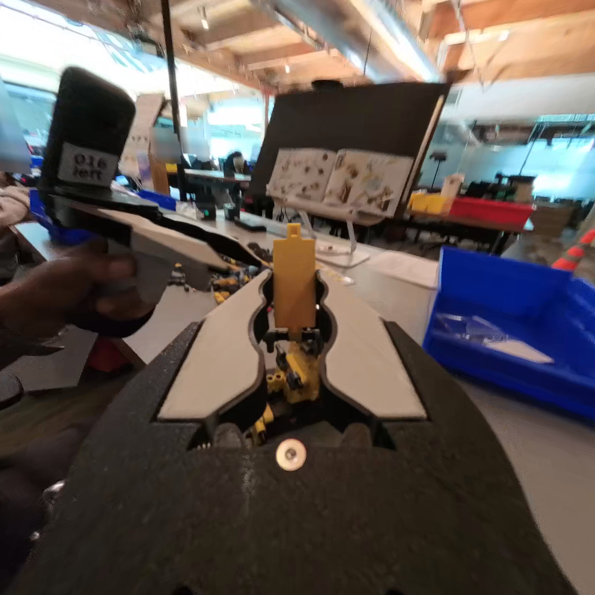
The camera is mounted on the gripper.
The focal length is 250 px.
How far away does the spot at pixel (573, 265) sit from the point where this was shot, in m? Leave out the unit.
2.20
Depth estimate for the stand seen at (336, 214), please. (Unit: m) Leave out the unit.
0.60
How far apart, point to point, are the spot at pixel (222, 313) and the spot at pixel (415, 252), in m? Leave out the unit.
4.05
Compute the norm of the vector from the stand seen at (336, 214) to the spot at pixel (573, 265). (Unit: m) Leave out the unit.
2.84
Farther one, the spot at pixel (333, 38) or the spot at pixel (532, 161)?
spot at pixel (532, 161)
